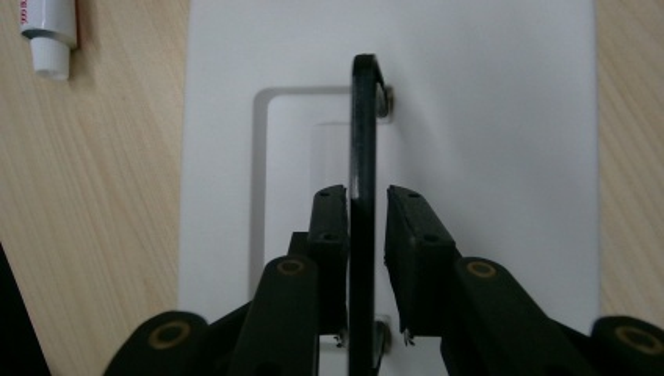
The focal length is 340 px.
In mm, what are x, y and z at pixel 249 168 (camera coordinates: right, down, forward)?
(-37, -9, 156)

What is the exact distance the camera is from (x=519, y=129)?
0.161m

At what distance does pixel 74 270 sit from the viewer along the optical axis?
0.586 ft

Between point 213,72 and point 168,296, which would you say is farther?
point 168,296

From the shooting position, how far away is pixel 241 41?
149mm

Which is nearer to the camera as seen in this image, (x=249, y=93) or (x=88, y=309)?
(x=249, y=93)

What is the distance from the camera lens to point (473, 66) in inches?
6.27

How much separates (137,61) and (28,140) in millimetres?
73

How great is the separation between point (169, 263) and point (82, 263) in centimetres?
4.9

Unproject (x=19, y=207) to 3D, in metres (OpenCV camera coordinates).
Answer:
(-0.168, 0.011, 0.182)

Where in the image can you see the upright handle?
[362, 118]

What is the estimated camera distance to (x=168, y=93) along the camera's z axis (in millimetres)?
178

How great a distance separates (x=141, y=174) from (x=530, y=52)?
7.97 inches

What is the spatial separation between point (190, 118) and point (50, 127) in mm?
91

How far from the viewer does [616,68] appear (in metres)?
0.162

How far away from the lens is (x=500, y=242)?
16.3 cm

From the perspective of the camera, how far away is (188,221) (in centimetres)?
15.8

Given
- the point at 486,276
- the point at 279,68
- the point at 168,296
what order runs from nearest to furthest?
the point at 486,276 → the point at 279,68 → the point at 168,296
